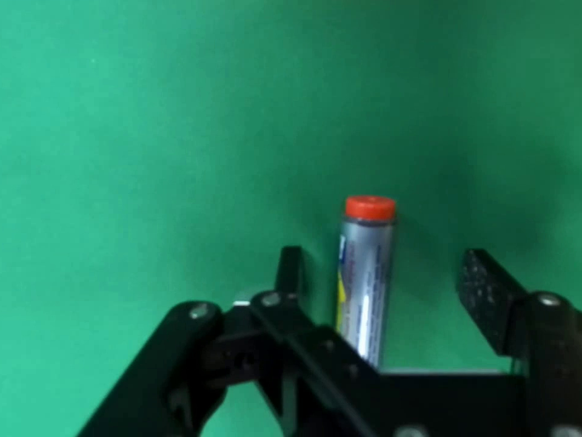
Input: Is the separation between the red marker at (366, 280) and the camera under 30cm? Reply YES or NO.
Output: YES
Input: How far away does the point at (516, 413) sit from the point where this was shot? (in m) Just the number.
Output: 0.083
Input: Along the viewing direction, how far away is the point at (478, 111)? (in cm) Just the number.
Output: 15.5
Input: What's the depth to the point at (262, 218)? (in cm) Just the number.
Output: 16.1
